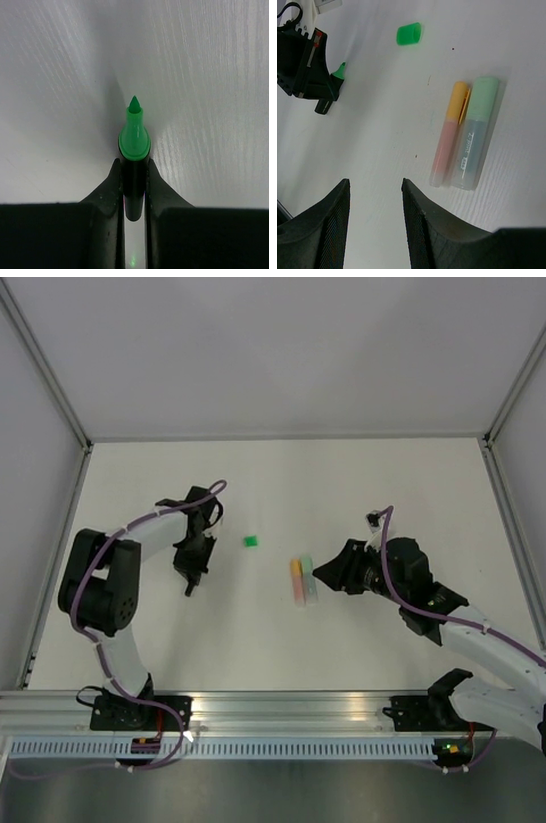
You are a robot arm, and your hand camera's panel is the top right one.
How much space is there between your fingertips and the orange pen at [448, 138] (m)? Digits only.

0.144

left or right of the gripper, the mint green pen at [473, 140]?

right

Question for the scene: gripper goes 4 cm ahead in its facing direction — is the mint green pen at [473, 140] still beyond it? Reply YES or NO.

YES.

